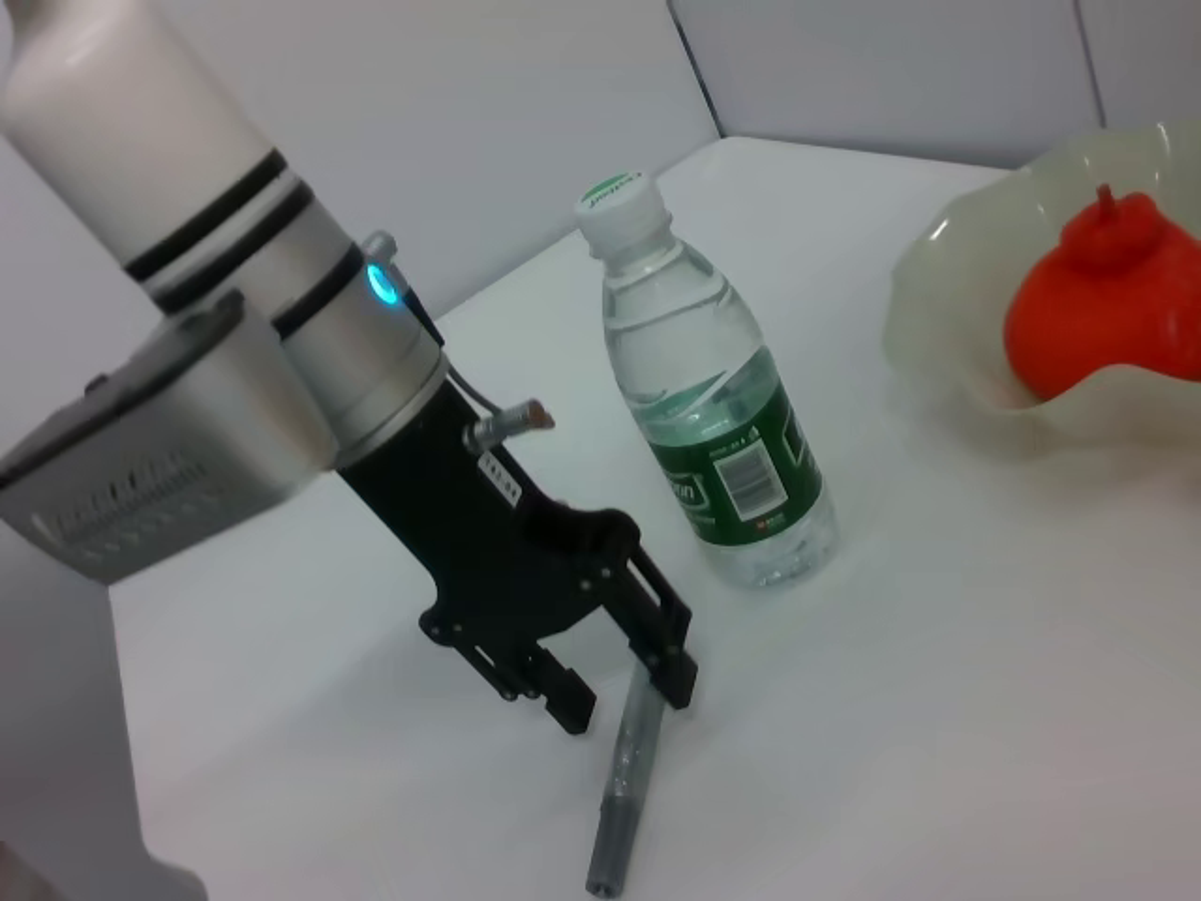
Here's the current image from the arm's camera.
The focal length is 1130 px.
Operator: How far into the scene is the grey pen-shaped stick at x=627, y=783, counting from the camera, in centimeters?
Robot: About 41.4 centimeters.
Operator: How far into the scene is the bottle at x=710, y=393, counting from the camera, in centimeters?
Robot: About 42.8 centimeters.
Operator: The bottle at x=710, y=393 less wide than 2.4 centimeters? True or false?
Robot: False.
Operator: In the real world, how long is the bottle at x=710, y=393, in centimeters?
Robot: About 18.2 centimeters.
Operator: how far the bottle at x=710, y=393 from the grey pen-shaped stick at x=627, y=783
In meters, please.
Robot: About 0.147 meters.
